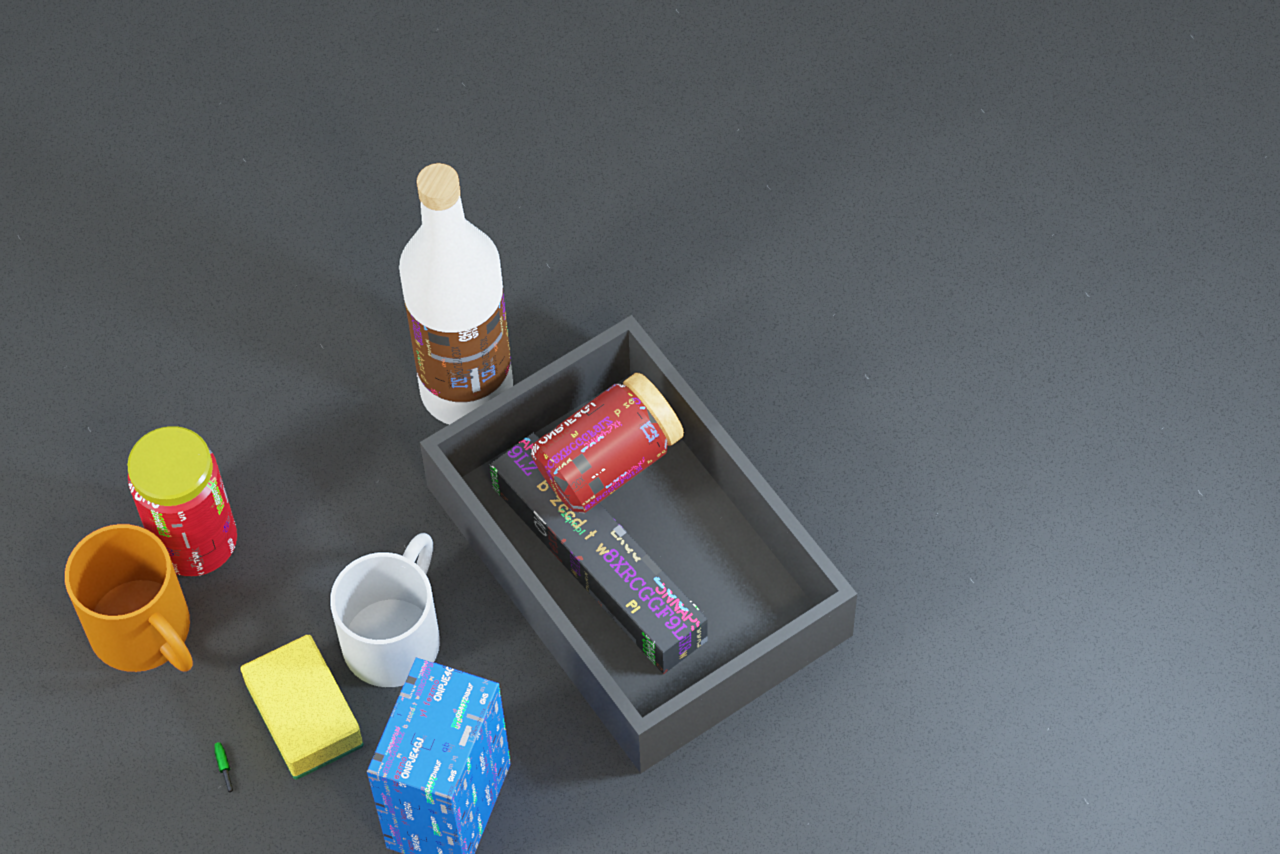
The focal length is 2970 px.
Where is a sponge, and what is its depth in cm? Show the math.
Location: (302, 707)
Opposite edges: (274, 650), (330, 762)
Span in pixels = √((330 − 274)² + (762 − 650)²) = 125 px
Actual span ≈ 9.6 cm
Distance from the camera = focal length × actual span / span in pixels = 2970 × 9.6 / 125 = 228.1 cm
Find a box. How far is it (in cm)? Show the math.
Location: (603, 562)
Opposite edges: (507, 451), (690, 652)
Span in pixels = √((690 − 507)² + (652 − 451)²) = 272 px
Actual span ≈ 21.8 cm
Distance from the camera = focal length × actual span / span in pixels = 2970 × 21.8 / 272 = 238.0 cm
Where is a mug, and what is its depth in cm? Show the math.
Location: (129, 599)
Opposite edges: (102, 528), (152, 668)
Span in pixels = √((152 − 102)² + (668 − 528)²) = 149 px
Actual span ≈ 11.8 cm
Distance from the camera = focal length × actual span / span in pixels = 2970 × 11.8 / 149 = 235.2 cm
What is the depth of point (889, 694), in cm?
228.0
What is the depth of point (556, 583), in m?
2.328
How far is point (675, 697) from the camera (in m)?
2.201
